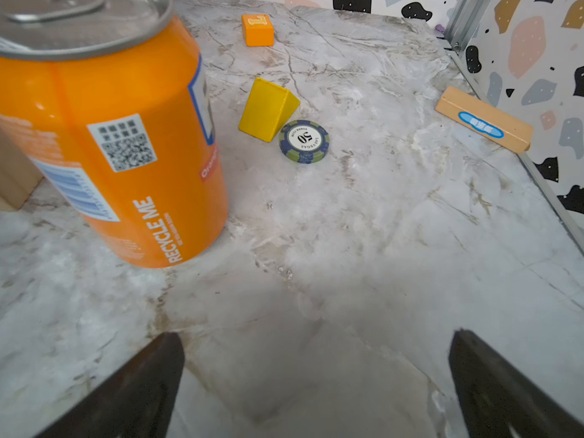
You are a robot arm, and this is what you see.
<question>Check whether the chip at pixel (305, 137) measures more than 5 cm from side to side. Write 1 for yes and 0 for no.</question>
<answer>0</answer>
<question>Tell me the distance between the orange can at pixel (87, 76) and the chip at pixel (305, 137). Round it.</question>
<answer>about 16 cm</answer>
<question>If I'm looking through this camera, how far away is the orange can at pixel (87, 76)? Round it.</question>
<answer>about 8 cm</answer>
